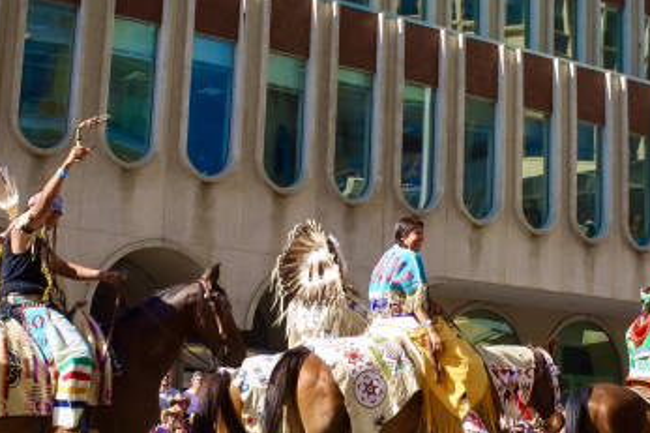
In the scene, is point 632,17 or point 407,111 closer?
point 407,111

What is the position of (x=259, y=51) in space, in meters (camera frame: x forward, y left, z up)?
(28.26, 1.37, 3.45)

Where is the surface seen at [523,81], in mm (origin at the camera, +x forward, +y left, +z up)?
(32304, -4791, 3257)

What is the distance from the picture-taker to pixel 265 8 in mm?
28524

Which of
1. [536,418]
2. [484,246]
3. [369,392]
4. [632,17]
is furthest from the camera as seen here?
[632,17]

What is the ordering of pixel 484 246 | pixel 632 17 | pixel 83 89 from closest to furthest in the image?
pixel 83 89, pixel 484 246, pixel 632 17

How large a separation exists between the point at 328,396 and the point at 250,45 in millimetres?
17936

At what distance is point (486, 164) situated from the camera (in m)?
31.5

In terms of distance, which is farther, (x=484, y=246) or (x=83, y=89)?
(x=484, y=246)

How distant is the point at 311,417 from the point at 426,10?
23.5m

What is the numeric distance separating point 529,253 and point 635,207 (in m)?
3.83

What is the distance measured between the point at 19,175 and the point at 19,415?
1542 cm

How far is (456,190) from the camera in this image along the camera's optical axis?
30468mm

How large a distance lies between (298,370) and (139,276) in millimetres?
18236

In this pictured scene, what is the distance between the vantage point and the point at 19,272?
10.8 m

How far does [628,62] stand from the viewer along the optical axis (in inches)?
1452

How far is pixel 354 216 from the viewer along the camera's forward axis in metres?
29.1

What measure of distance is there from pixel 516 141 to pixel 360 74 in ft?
14.6

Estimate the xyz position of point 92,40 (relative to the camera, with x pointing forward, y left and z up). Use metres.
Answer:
(26.39, 4.49, 3.41)

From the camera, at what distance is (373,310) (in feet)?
39.9

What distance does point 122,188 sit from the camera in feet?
86.2

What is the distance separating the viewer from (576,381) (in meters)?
35.0
